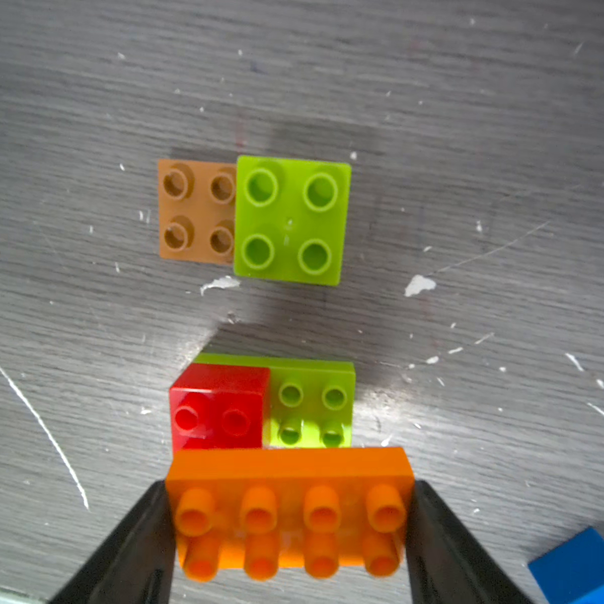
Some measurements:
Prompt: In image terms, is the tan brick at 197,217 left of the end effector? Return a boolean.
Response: True

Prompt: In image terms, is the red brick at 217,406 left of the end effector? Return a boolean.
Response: True

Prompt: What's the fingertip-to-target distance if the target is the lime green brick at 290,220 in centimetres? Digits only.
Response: 7

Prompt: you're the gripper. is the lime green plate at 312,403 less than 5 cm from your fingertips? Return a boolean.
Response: True

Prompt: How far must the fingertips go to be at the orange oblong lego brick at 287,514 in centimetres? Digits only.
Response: 1

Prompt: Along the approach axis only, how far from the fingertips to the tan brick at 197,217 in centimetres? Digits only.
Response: 5

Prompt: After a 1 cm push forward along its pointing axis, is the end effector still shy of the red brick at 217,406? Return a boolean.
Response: True

